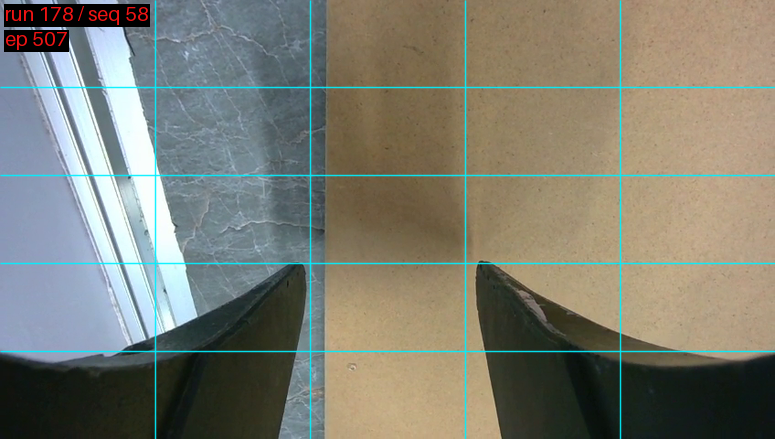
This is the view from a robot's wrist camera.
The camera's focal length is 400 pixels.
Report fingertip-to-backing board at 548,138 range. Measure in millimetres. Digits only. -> 75
